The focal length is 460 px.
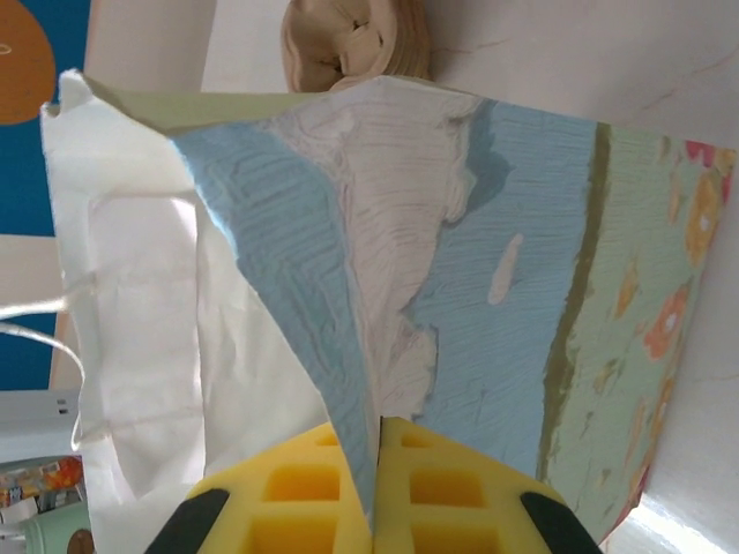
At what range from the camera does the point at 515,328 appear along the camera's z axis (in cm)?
14.4

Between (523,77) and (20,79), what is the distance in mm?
619

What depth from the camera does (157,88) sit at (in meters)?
0.694

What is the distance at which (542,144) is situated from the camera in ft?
0.429

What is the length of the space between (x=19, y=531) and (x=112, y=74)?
708 mm

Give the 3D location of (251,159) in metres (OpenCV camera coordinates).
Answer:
(-0.017, -0.017, 0.066)

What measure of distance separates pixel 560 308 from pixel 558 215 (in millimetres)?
34

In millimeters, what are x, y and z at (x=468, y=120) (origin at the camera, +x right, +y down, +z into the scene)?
(25, -39, 112)

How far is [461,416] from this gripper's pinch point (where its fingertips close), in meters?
0.050

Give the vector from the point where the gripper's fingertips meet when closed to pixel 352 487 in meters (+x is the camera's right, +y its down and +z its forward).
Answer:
(-0.003, -0.004, -0.030)

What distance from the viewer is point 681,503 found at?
0.266 m

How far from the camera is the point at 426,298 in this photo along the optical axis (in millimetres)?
120

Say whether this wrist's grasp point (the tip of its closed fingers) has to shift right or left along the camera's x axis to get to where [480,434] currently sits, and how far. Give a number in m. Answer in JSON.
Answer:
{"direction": "right", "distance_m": 0.035}

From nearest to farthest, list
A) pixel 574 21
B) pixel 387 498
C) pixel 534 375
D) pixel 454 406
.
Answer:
pixel 387 498 → pixel 454 406 → pixel 534 375 → pixel 574 21

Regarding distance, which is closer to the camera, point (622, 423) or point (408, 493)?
point (408, 493)

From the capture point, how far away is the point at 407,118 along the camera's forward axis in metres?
0.099

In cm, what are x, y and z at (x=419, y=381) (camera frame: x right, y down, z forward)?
(1.4, 2.8, 12.2)

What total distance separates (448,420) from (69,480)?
1123mm

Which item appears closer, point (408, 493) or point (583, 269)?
point (408, 493)

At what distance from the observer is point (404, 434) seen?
0.269 feet

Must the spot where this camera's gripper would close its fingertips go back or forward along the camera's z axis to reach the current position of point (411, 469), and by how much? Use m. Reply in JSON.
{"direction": "back", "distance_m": 0.024}

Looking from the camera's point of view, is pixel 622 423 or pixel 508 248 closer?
pixel 508 248

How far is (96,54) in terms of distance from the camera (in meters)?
0.623

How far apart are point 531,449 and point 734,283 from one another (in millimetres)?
176

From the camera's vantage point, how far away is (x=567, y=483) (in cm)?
19.4

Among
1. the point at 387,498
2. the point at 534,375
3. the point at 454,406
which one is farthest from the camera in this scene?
the point at 534,375
